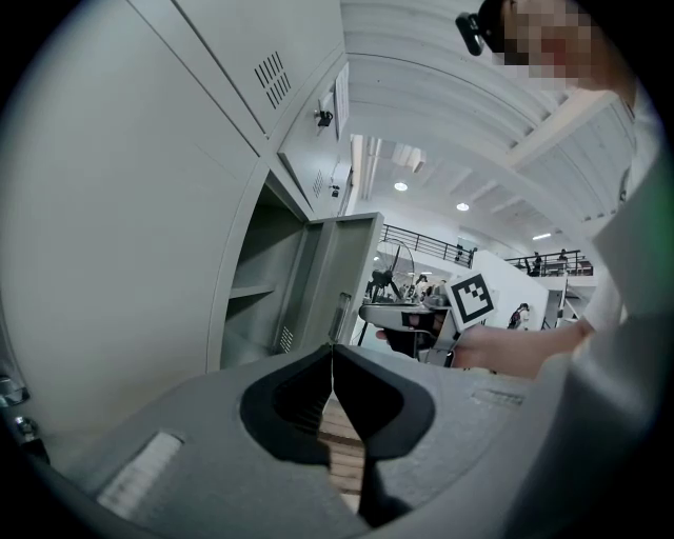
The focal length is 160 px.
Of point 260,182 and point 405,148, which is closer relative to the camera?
point 260,182

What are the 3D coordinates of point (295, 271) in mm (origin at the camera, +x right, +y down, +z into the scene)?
(-115, 10, 453)

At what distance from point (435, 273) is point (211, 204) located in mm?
6834

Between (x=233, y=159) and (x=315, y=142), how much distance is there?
239 mm

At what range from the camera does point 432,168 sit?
3.706 meters

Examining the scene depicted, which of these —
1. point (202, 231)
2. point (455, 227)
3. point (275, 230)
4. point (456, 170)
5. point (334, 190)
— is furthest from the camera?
point (455, 227)

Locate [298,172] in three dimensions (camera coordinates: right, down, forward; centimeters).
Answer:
(-7.1, -18.8, 28.1)

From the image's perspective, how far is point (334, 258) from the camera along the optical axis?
33.0cm

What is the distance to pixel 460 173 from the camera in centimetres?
335.7

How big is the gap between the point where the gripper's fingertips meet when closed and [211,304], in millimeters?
173

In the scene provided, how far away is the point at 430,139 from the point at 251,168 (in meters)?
1.720

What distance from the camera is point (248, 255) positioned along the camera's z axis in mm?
483

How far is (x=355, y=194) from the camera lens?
587.2 centimetres

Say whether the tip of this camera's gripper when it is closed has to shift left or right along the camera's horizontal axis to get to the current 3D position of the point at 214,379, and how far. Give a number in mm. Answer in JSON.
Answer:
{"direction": "left", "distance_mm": 65}

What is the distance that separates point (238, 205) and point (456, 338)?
1.050 ft

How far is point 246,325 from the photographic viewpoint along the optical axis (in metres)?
0.476

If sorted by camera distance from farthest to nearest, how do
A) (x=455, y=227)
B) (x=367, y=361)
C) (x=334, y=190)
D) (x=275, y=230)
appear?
(x=455, y=227) > (x=334, y=190) > (x=275, y=230) > (x=367, y=361)

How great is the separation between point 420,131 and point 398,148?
10.883 ft

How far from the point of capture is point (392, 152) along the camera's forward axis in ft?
12.340

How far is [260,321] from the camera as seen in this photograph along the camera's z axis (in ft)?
1.547

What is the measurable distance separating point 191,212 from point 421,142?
5.913ft

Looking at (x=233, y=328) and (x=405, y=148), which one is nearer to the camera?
(x=233, y=328)

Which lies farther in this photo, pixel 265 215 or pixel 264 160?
pixel 265 215

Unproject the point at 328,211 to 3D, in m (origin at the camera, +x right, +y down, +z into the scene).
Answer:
(-0.027, -0.224, 0.606)

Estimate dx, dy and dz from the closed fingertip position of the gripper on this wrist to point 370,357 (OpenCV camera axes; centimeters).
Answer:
(1.3, -0.1, -2.6)

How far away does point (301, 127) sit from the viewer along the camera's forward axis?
0.226 meters

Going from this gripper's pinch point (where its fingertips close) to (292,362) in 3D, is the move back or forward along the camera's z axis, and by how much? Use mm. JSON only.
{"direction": "back", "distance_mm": 31}
